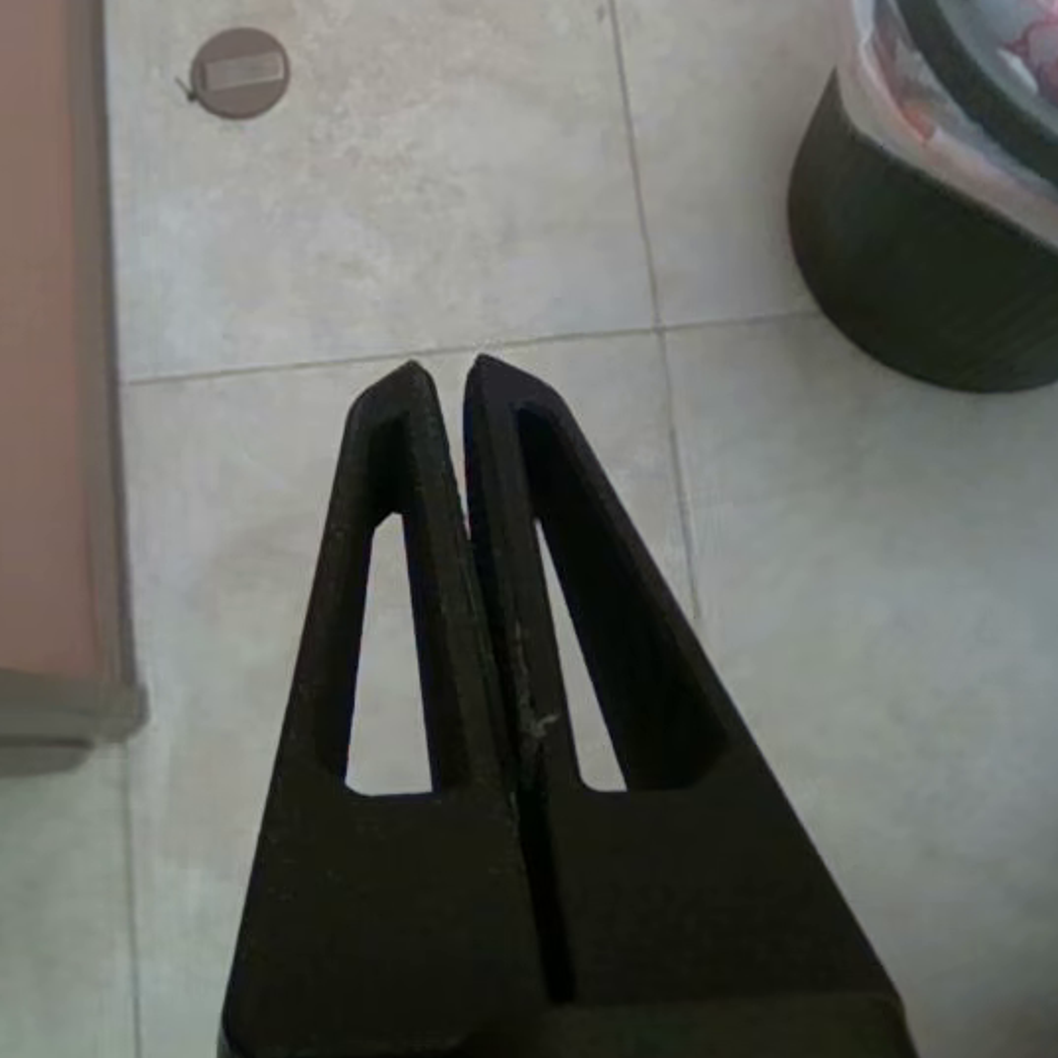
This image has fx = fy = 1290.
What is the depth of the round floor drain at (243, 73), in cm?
77.9
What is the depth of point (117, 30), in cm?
78.2
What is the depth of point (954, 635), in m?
0.656
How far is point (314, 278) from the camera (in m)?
0.735
